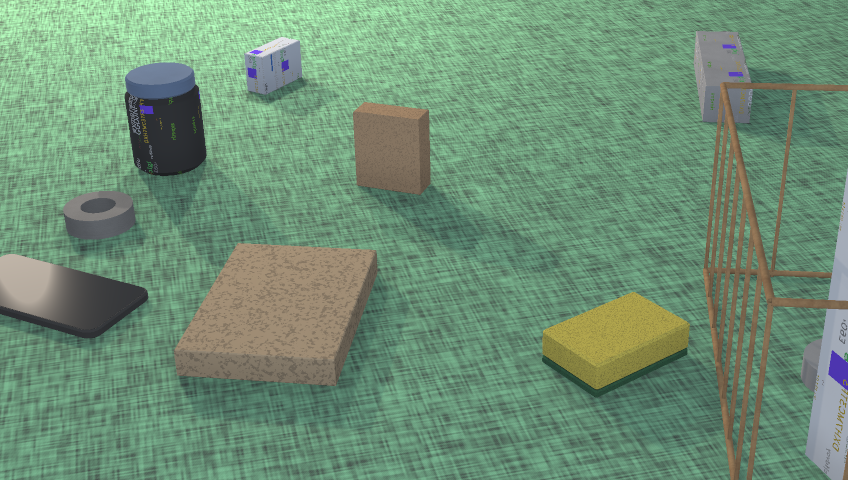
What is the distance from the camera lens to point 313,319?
945 millimetres

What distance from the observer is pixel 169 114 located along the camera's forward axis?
1.205 metres

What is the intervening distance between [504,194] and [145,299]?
360 mm

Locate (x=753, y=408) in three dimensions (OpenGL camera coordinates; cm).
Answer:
(23.1, -11.8, -87.0)

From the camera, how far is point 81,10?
1740 mm

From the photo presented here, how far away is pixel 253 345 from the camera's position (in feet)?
3.000

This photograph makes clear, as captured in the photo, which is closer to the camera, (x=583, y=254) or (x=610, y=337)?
(x=610, y=337)

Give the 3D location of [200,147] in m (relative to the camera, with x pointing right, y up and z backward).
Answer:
(-0.225, 0.093, -1.245)

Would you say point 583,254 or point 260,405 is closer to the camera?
point 260,405

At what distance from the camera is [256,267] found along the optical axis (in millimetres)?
1019

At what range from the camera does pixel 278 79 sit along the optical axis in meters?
1.444

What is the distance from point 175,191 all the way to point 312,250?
228 mm

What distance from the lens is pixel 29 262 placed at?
106.8 centimetres

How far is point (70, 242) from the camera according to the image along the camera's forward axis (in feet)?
3.666

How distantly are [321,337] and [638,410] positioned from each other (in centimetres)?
23.8

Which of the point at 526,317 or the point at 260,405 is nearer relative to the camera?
the point at 260,405

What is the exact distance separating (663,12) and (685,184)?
0.543 metres

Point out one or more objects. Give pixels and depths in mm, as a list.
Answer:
- box [273, 65]: 1430 mm
